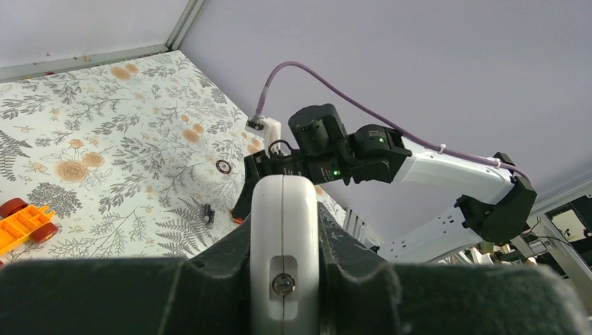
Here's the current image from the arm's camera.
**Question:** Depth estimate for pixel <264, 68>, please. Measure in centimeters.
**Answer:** about 85.3 centimeters

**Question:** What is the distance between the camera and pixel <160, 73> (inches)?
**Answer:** about 29.7 inches

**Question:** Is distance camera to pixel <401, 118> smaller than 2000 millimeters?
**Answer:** yes

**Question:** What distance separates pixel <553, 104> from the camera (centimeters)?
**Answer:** about 69.4 centimeters

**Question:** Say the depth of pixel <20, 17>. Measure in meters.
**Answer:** about 0.464 meters

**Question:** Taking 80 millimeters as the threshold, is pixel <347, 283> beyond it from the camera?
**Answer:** no

